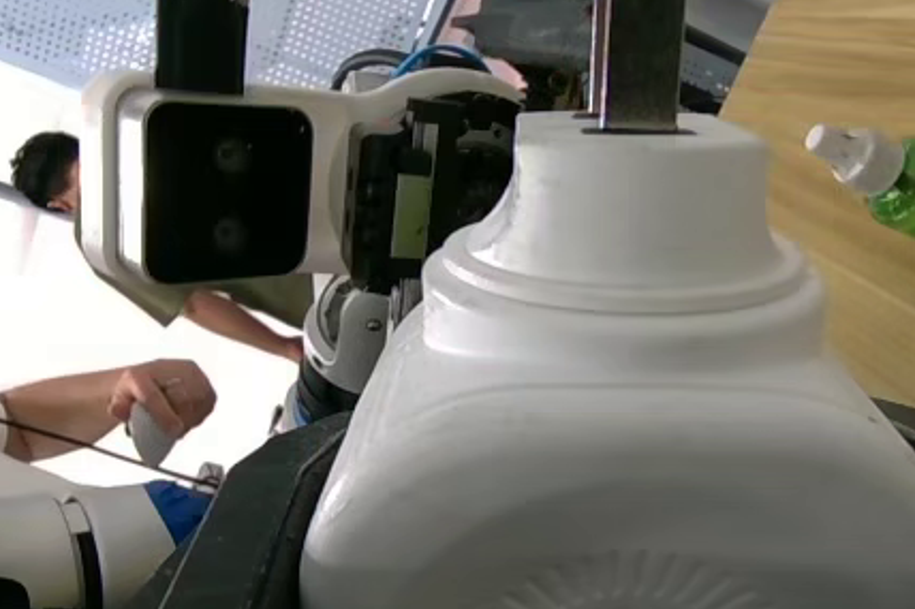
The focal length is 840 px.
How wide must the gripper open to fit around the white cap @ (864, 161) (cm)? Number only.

2.4

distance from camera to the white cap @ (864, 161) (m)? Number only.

0.362

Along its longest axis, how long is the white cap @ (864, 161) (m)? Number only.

0.043

